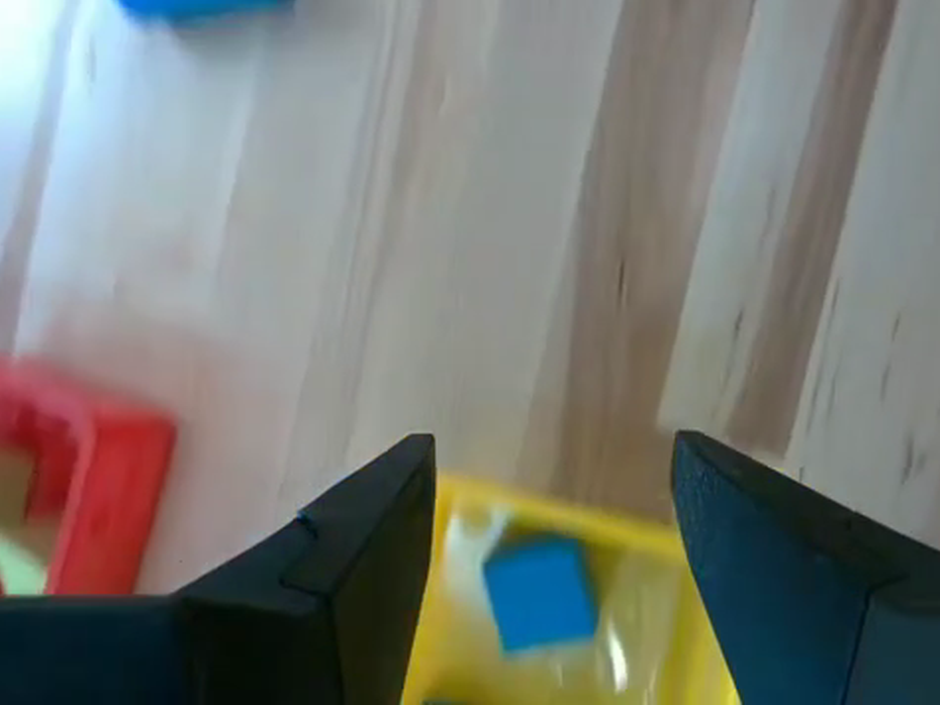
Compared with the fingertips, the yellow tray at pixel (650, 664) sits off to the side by 4.1 centimetres to the right.
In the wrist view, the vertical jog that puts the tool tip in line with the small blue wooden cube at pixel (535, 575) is 7.7 centimetres down.
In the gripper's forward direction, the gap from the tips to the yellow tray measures 7.7 centimetres.
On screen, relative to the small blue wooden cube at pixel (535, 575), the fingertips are higher.
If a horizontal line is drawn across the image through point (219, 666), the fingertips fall above it.
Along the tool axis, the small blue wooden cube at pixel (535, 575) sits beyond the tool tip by 6.8 centimetres.
